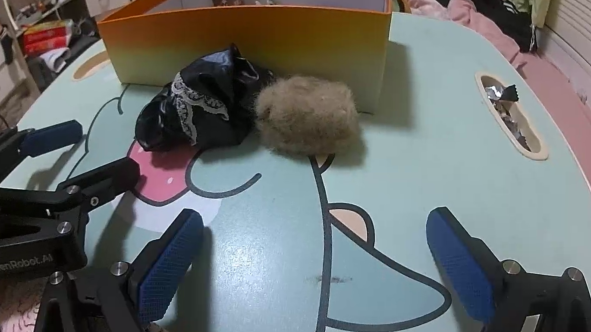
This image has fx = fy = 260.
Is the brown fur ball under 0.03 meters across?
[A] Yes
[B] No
B
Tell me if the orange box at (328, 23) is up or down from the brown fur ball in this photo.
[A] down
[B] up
B
